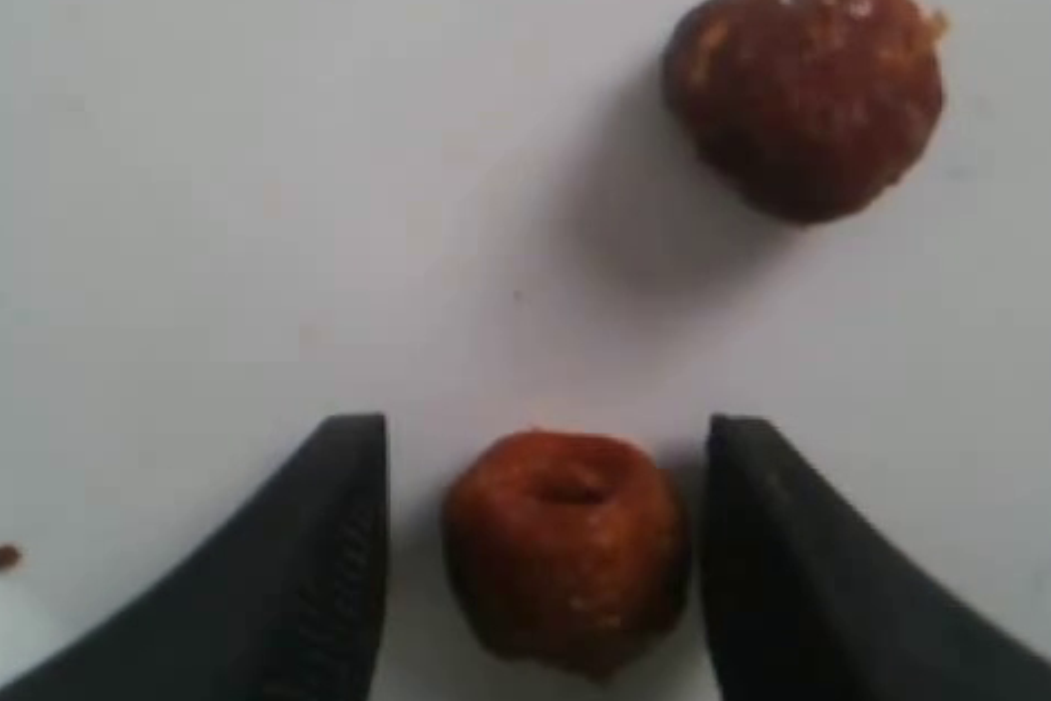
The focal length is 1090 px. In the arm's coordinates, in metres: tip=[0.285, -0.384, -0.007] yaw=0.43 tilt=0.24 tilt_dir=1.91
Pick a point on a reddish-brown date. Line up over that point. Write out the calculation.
Reddish-brown date: at (570, 552)
Where the gripper would land: (559, 496)
Gap right in the picture ≈ 0.000 m
Gap up in the picture ≈ -0.001 m
Picture right, in the arm's axes = (cos(yaw), sin(yaw)) = (cos(0.43), sin(0.43)) = (0.909, 0.417)
Picture up, in the arm's axes = (-sin(yaw), cos(yaw)) = (-0.417, 0.909)
Move = gap right · picture right + gap up · picture up = 0.000 · (0.909, 0.417) + (-0.001) · (-0.417, 0.909) = (0.000, -0.001) m
Target = tip + move = (0.285, -0.384) + (0.000, -0.001) = (0.285, -0.385) m
Length of the move = √(0.000² + (-0.001)²) = 0.001 m
Lined up already (within 0.02 m)? 0.001 < 0.02, so yes
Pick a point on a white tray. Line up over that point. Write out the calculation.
White tray: at (172, 54)
Where the gripper would land: (559, 496)
Gap right in the picture ≈ -0.043 m
Gap up in the picture ≈ 0.047 m
Picture right, in the arm's axes = (cos(yaw), sin(yaw)) = (cos(0.43), sin(0.43)) = (0.909, 0.417)
Picture up, in the arm's axes = (-sin(yaw), cos(yaw)) = (-0.417, 0.909)
Move = gap right · picture right + gap up · picture up = -0.043 · (0.909, 0.417) + 0.047 · (-0.417, 0.909) = (-0.059, 0.025) m
Target = tip + move = (0.285, -0.384) + (-0.059, 0.025) = (0.226, -0.359) m
Length of the move = √((-0.059)² + 0.025²) = 0.064 m
Lined up already (within 0.02 m)? 0.064 ≥ 0.02, so no
